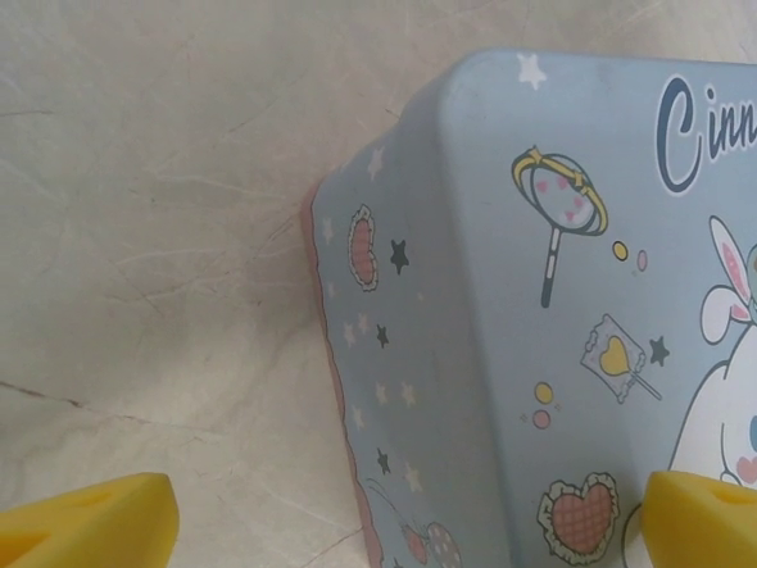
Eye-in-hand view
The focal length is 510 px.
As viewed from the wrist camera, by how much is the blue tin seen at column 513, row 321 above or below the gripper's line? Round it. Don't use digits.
Up four centimetres.
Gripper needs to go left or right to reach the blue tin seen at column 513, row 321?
Right.
